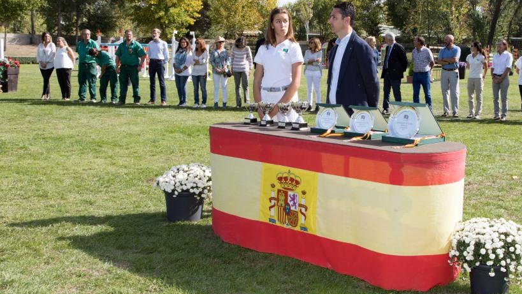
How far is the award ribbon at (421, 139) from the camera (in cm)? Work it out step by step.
Endpoints: (402, 146), (445, 138)
Actual span ≈ 32.0 cm
Span in the image = sqrt((445 - 402)^2 + (146 - 138)^2) = 44 px
Focal length ≈ 570 px
Depth = focal length * actual span / span in the image = 570 * 32.0 / 44 = 414.5 cm
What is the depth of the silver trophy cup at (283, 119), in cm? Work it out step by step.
Endpoints: (283, 103), (284, 128)
Actual span ≈ 23.5 cm
Span in the image = sqrt((284 - 283)^2 + (128 - 103)^2) = 25 px
Depth = focal length * actual span / span in the image = 570 * 23.5 / 25 = 535.8 cm
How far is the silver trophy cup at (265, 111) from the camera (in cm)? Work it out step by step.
Endpoints: (266, 102), (265, 126)
Actual span ≈ 22.5 cm
Span in the image = sqrt((266 - 265)^2 + (126 - 102)^2) = 24 px
Depth = focal length * actual span / span in the image = 570 * 22.5 / 24 = 534.4 cm
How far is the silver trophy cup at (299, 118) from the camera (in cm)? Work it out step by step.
Endpoints: (301, 101), (299, 130)
Actual span ≈ 26.1 cm
Span in the image = sqrt((301 - 299)^2 + (130 - 101)^2) = 29 px
Depth = focal length * actual span / span in the image = 570 * 26.1 / 29 = 513.0 cm
